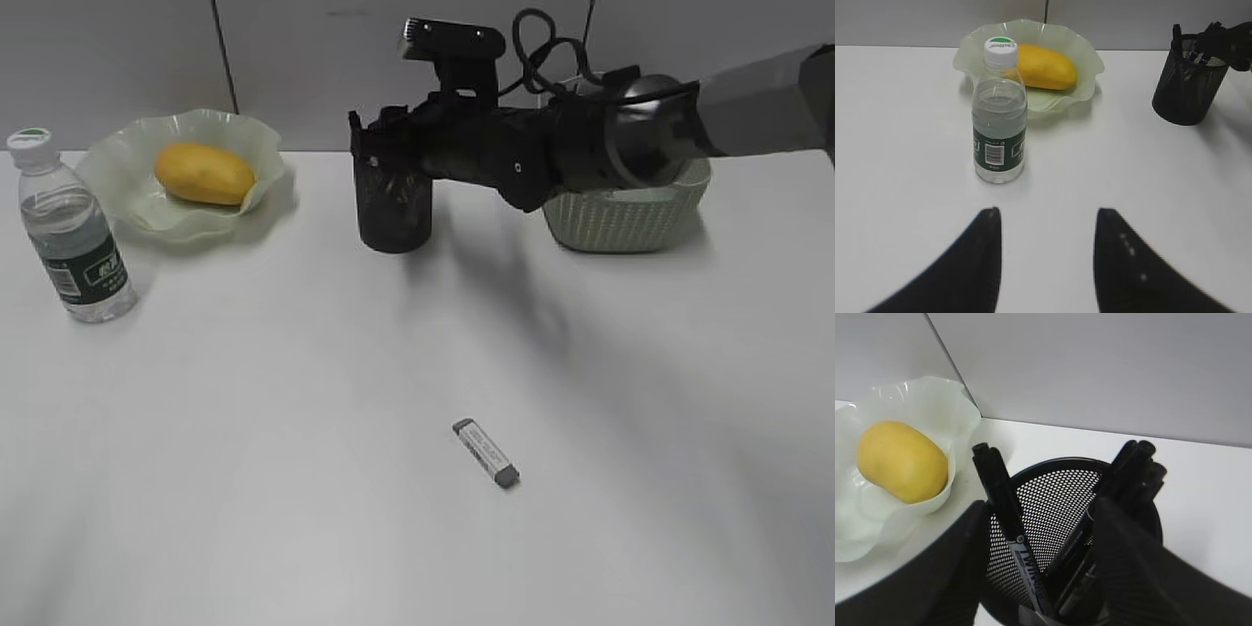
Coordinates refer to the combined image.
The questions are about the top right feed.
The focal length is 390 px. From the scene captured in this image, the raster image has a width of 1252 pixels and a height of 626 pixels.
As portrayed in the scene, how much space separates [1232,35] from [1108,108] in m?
0.190

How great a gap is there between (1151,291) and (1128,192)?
0.409m

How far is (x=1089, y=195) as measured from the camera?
1.539 ft

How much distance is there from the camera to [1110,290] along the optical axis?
0.327 ft

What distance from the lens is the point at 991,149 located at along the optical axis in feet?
1.393

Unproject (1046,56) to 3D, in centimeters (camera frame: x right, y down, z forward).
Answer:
(0.4, -14.5, 56.3)

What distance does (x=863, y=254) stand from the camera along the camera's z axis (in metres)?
0.397

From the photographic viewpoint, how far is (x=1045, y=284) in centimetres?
39.2

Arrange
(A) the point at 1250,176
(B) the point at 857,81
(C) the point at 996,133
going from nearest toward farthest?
(C) the point at 996,133 < (A) the point at 1250,176 < (B) the point at 857,81

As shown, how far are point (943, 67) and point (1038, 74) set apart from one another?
0.168 metres

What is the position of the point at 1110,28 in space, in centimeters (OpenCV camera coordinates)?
(11.3, -21.6, 65.5)

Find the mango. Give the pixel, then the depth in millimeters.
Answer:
(1043, 67), 556 millimeters

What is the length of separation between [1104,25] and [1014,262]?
0.428 meters

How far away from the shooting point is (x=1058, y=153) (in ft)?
1.678

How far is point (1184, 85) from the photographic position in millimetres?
523

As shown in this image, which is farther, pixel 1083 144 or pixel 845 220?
pixel 1083 144

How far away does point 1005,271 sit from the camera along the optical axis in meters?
0.397

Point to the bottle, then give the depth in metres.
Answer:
[999, 124], 0.404 metres

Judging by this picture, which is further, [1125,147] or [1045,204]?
[1125,147]
